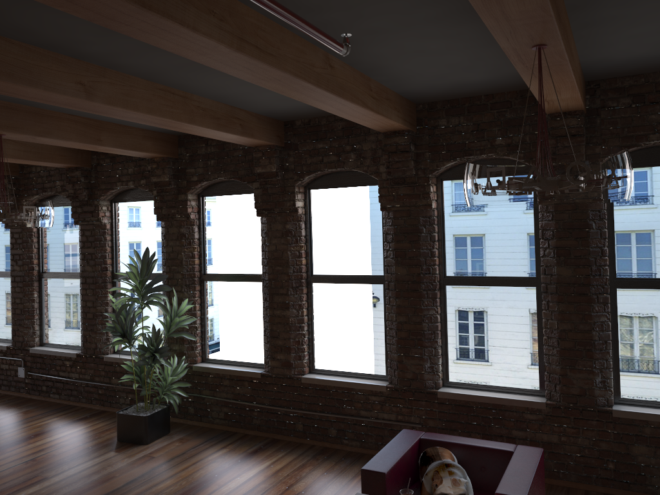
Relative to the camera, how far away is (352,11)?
3097 mm

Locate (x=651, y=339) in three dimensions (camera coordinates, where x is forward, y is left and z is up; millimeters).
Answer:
(4696, -2643, -978)

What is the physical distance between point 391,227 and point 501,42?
2893mm

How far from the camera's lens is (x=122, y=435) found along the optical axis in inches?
242

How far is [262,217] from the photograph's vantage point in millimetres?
6322

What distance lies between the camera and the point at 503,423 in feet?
16.6

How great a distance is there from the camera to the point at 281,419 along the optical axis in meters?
6.13

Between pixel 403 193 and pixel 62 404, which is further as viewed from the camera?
pixel 62 404

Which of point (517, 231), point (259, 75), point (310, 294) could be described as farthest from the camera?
point (310, 294)

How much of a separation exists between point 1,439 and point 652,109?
23.8 feet

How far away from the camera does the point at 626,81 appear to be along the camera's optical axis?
15.1ft

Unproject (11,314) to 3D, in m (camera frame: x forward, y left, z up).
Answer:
(8.29, 4.63, -1.36)

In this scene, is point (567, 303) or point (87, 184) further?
point (87, 184)

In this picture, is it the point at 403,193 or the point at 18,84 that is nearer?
the point at 18,84

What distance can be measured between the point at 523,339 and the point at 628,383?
893 millimetres

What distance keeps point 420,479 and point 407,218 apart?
2.31 meters

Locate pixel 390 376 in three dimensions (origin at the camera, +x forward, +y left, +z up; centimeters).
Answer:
(562, -60, -153)

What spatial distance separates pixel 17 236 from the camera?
8.15 meters

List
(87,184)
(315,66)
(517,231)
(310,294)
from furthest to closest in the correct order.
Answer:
(87,184), (310,294), (517,231), (315,66)

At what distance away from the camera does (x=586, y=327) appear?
4.76m

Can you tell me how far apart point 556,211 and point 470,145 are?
94 cm

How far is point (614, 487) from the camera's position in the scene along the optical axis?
466 centimetres

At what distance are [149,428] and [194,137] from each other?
10.6ft
